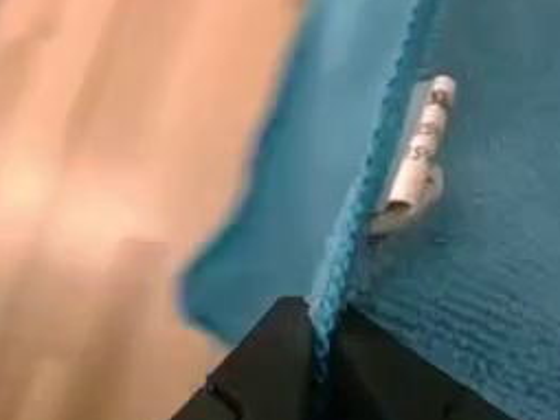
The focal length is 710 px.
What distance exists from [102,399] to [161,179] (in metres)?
0.083

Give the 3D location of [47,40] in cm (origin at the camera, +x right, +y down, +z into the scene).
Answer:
(-11.3, -8.2, 33.9)

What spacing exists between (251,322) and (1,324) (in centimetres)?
12.8

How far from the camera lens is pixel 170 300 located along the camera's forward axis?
0.821ft

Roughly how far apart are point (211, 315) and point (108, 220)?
2.68 inches

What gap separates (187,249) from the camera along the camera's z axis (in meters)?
0.253

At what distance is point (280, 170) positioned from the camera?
238mm

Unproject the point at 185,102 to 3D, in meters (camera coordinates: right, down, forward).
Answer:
(-0.037, -0.042, 0.276)

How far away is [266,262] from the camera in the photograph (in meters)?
0.231

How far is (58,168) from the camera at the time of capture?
30.5 cm

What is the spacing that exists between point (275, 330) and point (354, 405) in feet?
0.052

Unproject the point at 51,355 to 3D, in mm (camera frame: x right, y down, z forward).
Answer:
(-89, 56, 273)

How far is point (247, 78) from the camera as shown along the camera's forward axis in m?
0.263

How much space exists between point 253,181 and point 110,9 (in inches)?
5.14

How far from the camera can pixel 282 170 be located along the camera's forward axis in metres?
0.237

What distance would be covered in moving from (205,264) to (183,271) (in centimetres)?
1.0

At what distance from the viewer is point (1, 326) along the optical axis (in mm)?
293

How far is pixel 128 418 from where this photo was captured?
244 millimetres
